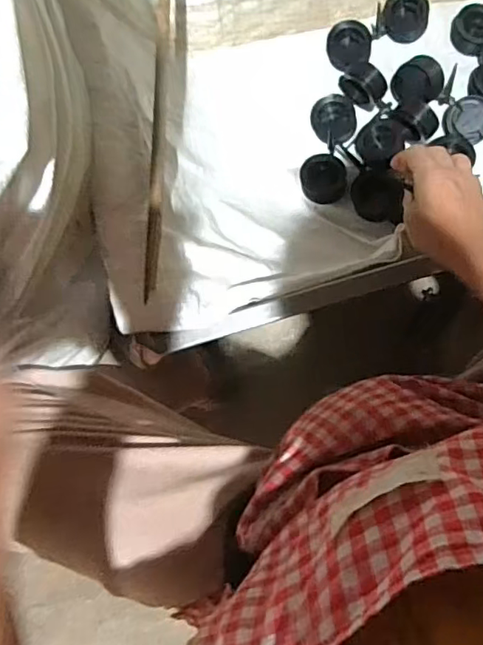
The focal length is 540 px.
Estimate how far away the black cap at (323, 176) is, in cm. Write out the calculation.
Edges: (323, 152), (323, 205)
True span ≈ 6.8 cm
Apparent span = 205 - 152 = 53 px
Depth = focal length · true span / apparent span = 540 · 6.8 / 53 = 69.3 cm
